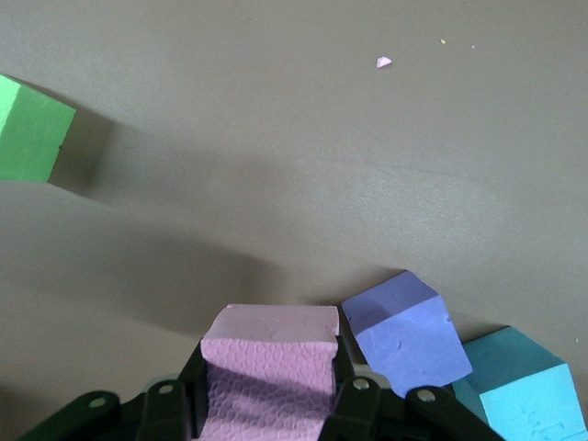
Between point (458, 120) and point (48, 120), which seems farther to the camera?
point (458, 120)

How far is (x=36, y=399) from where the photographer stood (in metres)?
0.28

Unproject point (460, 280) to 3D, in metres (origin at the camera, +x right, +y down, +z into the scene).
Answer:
(0.131, 0.047, 0.281)

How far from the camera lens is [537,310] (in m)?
0.29

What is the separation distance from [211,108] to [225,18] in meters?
0.06

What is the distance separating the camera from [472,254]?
0.28 meters

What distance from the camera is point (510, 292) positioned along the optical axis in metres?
0.28

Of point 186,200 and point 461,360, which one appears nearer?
point 461,360

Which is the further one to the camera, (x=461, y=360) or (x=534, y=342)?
(x=534, y=342)

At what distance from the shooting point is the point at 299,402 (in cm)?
13.3

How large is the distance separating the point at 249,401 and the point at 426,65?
0.25 metres

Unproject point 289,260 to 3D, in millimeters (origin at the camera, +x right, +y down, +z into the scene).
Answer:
(-5, 30, 274)

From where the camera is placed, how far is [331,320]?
6.10 inches

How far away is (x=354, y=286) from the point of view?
27.8 centimetres

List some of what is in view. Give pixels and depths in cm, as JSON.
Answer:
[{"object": "loose purple block", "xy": [404, 332], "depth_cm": 22.9}]

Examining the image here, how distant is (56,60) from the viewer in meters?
0.25

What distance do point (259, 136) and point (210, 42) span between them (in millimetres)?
75

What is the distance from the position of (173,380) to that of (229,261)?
0.513 ft
